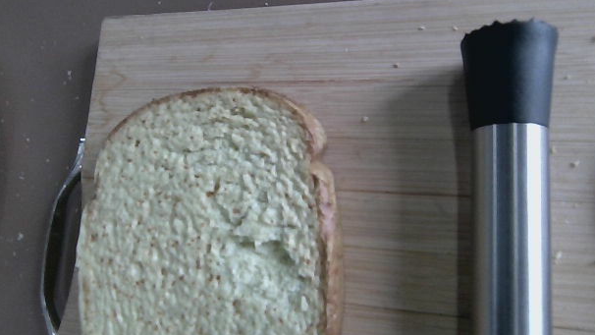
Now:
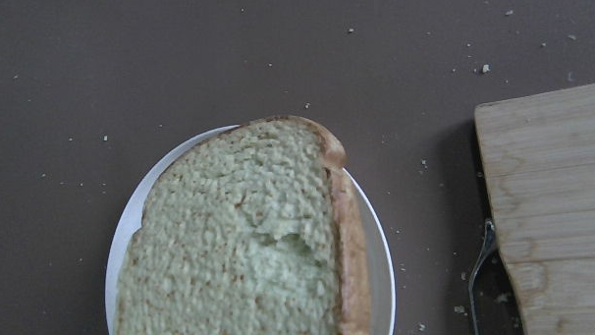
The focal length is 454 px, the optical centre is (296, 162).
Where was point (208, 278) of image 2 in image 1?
moved
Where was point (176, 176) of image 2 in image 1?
moved
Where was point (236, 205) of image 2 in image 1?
moved
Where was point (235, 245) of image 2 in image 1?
moved
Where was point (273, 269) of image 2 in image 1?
moved
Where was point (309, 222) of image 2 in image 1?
moved
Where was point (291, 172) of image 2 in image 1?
moved
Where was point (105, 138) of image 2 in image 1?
out of view
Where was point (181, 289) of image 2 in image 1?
moved
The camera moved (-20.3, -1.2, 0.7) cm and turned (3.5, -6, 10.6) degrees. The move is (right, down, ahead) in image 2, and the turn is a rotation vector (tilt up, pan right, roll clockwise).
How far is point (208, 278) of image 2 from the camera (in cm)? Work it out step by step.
Same point in image 1: it moved, so can't triangulate
Depth by eye ≈ 18.6 cm
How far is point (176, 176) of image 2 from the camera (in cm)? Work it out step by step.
Same point in image 1: it moved, so can't triangulate
Depth by eye ≈ 21.2 cm
